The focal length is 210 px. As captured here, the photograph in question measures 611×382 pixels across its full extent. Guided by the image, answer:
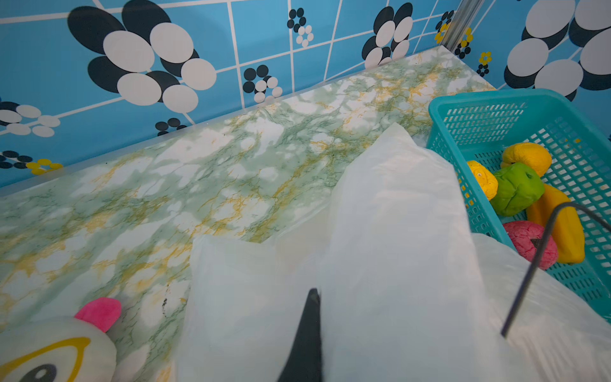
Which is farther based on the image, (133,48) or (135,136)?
(135,136)

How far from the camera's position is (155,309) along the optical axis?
268 millimetres

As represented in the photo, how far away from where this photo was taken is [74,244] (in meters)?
0.30

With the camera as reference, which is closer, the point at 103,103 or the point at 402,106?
the point at 103,103

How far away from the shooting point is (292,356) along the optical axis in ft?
0.20

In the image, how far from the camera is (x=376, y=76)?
0.52 meters

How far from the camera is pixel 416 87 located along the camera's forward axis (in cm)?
50.8

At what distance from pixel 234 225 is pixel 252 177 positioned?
8.0 centimetres

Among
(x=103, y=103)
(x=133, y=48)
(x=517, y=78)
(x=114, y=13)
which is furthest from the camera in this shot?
(x=517, y=78)

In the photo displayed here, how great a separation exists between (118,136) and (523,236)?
25.71 inches

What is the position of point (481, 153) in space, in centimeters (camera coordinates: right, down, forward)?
(32.4, -4.3, 42.8)

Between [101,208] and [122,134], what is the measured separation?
132mm

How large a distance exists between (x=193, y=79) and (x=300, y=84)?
0.714ft

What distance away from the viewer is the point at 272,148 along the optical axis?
0.40 meters

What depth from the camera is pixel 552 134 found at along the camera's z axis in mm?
374

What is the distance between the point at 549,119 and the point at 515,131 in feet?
0.15

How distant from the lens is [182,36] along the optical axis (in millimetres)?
323

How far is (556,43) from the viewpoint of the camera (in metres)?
0.46

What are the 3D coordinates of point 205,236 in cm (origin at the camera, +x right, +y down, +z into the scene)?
(-16.4, 8.0, 31.2)

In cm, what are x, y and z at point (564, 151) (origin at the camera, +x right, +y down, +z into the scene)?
(41.3, -3.9, 36.0)

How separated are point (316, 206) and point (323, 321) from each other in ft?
0.90

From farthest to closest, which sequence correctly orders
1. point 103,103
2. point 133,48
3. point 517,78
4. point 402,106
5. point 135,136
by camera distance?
point 517,78 > point 402,106 > point 135,136 > point 103,103 > point 133,48

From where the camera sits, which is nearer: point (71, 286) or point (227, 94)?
point (71, 286)
